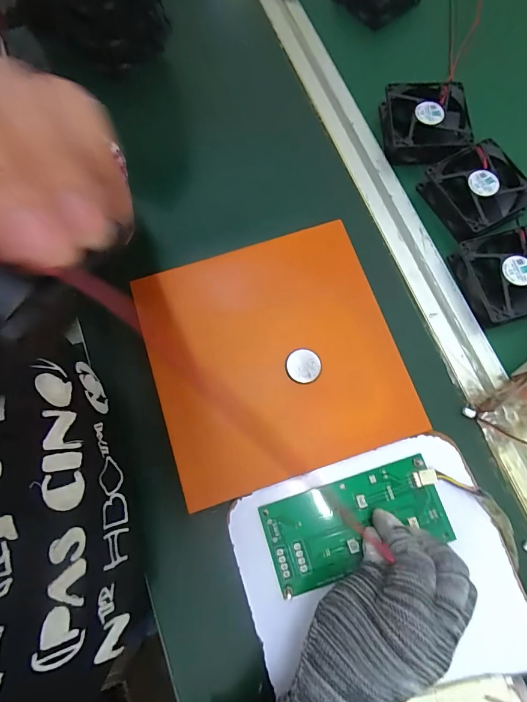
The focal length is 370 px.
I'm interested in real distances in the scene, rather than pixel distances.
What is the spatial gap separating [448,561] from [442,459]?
8.0 cm

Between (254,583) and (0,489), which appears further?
(254,583)

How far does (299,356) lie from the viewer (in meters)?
0.306

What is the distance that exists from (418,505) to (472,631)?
0.089 metres

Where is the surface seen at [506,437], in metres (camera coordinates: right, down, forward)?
(0.203, 0.072, 0.307)

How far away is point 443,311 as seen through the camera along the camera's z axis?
1.121 ft

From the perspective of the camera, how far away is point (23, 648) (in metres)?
0.190

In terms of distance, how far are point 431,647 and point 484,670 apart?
109 mm

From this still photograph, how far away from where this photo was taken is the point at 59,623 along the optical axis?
0.207m

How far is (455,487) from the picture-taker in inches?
11.18

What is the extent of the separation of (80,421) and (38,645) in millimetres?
122

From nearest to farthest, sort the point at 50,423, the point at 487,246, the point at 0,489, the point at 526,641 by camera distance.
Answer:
the point at 0,489, the point at 50,423, the point at 526,641, the point at 487,246

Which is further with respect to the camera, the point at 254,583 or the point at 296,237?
the point at 296,237

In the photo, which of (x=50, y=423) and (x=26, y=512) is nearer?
(x=26, y=512)

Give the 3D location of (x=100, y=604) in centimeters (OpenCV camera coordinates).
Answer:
(-10.3, 16.0, 23.2)

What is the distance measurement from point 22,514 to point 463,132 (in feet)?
1.587

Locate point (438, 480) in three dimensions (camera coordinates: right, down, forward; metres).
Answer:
(0.136, 0.100, 0.286)

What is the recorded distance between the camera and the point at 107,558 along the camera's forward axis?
0.243 metres

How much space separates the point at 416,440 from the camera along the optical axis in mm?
296

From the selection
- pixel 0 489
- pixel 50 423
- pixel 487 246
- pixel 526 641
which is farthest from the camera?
pixel 487 246

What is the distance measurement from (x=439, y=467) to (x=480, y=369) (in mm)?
100

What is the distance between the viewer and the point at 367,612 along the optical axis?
0.214 metres

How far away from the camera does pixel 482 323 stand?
1.127ft
